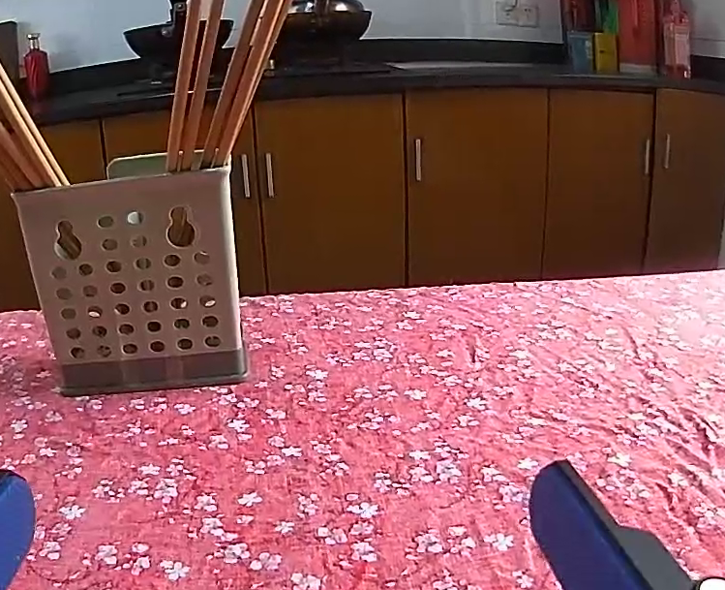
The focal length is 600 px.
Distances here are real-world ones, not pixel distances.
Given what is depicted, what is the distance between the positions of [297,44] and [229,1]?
0.415 meters

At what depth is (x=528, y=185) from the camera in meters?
1.617

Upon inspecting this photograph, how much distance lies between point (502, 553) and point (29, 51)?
2.008m

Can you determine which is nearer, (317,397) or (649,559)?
(649,559)

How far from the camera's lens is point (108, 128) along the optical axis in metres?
1.336

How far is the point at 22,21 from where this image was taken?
1.645 metres

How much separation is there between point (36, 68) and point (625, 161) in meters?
1.874

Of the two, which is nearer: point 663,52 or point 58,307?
point 58,307

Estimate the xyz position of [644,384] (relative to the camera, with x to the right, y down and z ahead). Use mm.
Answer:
(197, 60, 380)

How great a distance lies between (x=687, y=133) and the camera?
5.408 ft

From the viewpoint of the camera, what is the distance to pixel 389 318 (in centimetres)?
47.8

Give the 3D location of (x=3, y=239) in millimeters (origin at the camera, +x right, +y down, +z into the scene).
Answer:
(-942, -150, 1372)

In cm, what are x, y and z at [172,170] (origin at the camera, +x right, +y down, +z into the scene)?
(-10.7, -7.2, 32.3)

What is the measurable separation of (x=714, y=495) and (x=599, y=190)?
1.544 meters

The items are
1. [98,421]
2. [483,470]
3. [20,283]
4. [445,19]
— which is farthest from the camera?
[445,19]

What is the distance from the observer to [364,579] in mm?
237

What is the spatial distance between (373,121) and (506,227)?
0.486 meters

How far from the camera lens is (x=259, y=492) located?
0.943 feet

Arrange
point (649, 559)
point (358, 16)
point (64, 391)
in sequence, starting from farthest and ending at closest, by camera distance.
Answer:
point (358, 16) > point (64, 391) > point (649, 559)

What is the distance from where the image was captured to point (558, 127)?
1.569 m

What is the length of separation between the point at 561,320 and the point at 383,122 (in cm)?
110.5

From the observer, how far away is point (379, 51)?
1.945m

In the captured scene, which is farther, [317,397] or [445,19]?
[445,19]
